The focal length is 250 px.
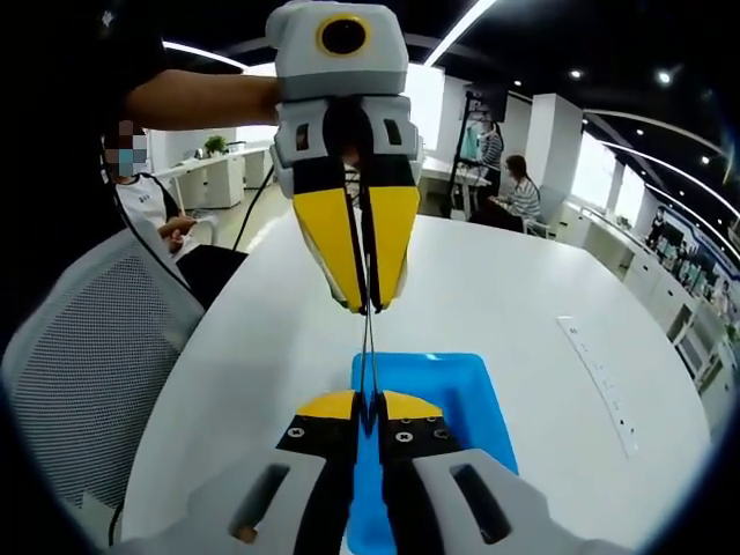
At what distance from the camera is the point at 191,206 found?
2.750m

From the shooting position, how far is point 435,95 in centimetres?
313.9

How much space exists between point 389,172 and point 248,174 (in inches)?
166.64

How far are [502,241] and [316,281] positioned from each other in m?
0.547

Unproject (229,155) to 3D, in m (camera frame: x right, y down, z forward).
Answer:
(-1.871, -1.673, 2.495)

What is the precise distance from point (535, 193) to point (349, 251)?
2268 millimetres

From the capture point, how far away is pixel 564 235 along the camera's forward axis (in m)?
2.498

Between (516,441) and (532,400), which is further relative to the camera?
(532,400)

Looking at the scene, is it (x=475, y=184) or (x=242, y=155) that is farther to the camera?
(x=242, y=155)

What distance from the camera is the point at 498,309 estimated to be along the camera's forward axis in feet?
1.189

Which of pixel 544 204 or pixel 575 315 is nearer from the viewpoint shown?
pixel 575 315

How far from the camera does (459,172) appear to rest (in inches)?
73.75

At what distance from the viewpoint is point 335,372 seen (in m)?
0.244

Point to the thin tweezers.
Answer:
(368,348)

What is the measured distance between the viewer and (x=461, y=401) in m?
0.215

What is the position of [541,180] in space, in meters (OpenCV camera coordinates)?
(2.703, -1.626, 2.963)

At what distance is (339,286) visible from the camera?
0.273 feet

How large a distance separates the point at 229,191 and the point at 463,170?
9.291 feet
